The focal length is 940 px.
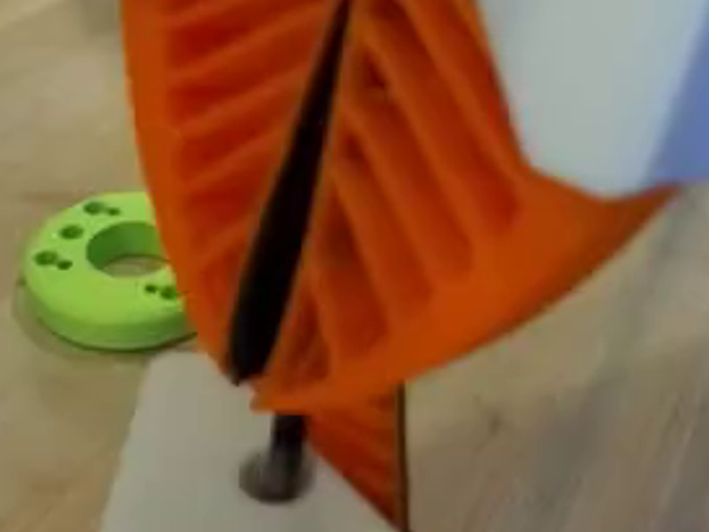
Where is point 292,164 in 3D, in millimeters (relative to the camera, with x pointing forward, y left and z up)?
(137, 9, 15)

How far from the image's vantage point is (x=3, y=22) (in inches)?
24.14

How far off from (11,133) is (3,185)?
0.05 meters

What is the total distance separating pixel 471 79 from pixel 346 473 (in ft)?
0.23

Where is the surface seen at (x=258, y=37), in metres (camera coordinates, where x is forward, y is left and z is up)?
(0.124, 0.012, 0.030)

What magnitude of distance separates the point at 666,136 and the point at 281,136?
0.06 meters

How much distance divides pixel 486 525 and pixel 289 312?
22.2 cm

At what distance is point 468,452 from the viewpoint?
0.36 m

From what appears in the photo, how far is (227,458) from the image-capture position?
0.423ft

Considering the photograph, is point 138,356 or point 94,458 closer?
point 94,458

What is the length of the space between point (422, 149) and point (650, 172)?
0.03 meters

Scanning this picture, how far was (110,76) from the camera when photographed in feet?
1.87

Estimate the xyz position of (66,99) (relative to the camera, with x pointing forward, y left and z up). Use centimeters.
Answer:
(54.4, 16.3, 9.5)

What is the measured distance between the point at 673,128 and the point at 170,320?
31.1cm

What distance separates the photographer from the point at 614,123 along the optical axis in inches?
3.85

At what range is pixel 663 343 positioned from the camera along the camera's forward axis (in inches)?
16.43

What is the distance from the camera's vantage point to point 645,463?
1.193 feet

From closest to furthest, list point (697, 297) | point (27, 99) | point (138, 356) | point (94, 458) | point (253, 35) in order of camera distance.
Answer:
point (253, 35), point (94, 458), point (138, 356), point (697, 297), point (27, 99)

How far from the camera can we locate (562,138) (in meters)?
0.10

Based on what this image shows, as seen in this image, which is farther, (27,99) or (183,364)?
(27,99)

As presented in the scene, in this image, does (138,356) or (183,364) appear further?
(138,356)

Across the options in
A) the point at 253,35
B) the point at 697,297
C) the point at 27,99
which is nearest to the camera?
the point at 253,35

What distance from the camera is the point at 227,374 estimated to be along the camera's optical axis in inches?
5.37
